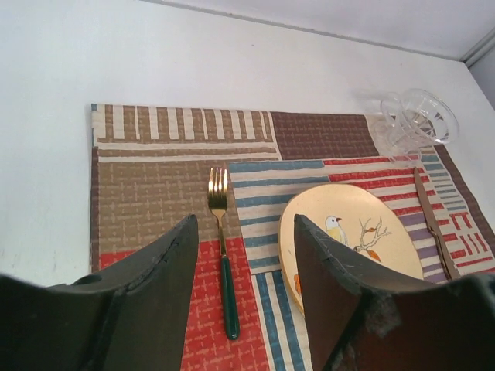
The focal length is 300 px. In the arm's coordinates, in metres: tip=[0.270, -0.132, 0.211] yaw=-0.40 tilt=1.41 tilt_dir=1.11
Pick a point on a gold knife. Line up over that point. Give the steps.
Gold knife: pixel (445, 259)
Where the gripper would land: (191, 294)
Error right in the picture ≈ 0.365 m
Error up in the picture ≈ 0.063 m
Picture right, in the arm's axes = (cos(yaw), sin(yaw)) = (cos(-0.40), sin(-0.40)) = (0.921, -0.389)
Picture up, in the arm's axes = (-sin(yaw), cos(yaw)) = (0.389, 0.921)
Move = error right × picture right + error up × picture up = 0.365 × (0.921, -0.389) + 0.063 × (0.389, 0.921) = (0.361, -0.084) m
New position = tip + move = (0.270, -0.132) + (0.361, -0.084) = (0.631, -0.216) m
Length of the move = √(0.361² + (-0.084)²) = 0.371 m
Lined up before moving (within 0.02 m)? 0.371 ≥ 0.02, so no
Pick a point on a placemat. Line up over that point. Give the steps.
Placemat: pixel (155, 154)
Where the gripper would land: (191, 294)
Error right in the picture ≈ -0.058 m
Error up in the picture ≈ 0.165 m
Picture right, in the arm's axes = (cos(yaw), sin(yaw)) = (cos(-0.40), sin(-0.40)) = (0.921, -0.389)
Picture up, in the arm's axes = (-sin(yaw), cos(yaw)) = (0.389, 0.921)
Move = error right × picture right + error up × picture up = -0.058 × (0.921, -0.389) + 0.165 × (0.389, 0.921) = (0.011, 0.175) m
New position = tip + move = (0.270, -0.132) + (0.011, 0.175) = (0.281, 0.043) m
Length of the move = √(0.011² + 0.175²) = 0.175 m
Lined up before moving (within 0.02 m)? 0.175 ≥ 0.02, so no
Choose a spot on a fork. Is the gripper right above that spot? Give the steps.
Fork: pixel (219, 182)
Where the gripper would land: (191, 294)
Error right in the picture ≈ 0.023 m
Error up in the picture ≈ 0.136 m
Picture right, in the arm's axes = (cos(yaw), sin(yaw)) = (cos(-0.40), sin(-0.40)) = (0.921, -0.389)
Picture up, in the arm's axes = (-sin(yaw), cos(yaw)) = (0.389, 0.921)
Move = error right × picture right + error up × picture up = 0.023 × (0.921, -0.389) + 0.136 × (0.389, 0.921) = (0.074, 0.116) m
New position = tip + move = (0.270, -0.132) + (0.074, 0.116) = (0.344, -0.016) m
Length of the move = √(0.074² + 0.116²) = 0.138 m
Lined up (within 0.02 m)? 0.138 ≥ 0.02, so no
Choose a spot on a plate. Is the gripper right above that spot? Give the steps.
Plate: pixel (354, 216)
Where the gripper would land: (191, 294)
Error right in the picture ≈ 0.212 m
Error up in the picture ≈ 0.109 m
Picture right, in the arm's axes = (cos(yaw), sin(yaw)) = (cos(-0.40), sin(-0.40)) = (0.921, -0.389)
Picture up, in the arm's axes = (-sin(yaw), cos(yaw)) = (0.389, 0.921)
Move = error right × picture right + error up × picture up = 0.212 × (0.921, -0.389) + 0.109 × (0.389, 0.921) = (0.238, 0.018) m
New position = tip + move = (0.270, -0.132) + (0.238, 0.018) = (0.508, -0.114) m
Length of the move = √(0.238² + 0.018²) = 0.239 m
Lined up (within 0.02 m)? 0.239 ≥ 0.02, so no
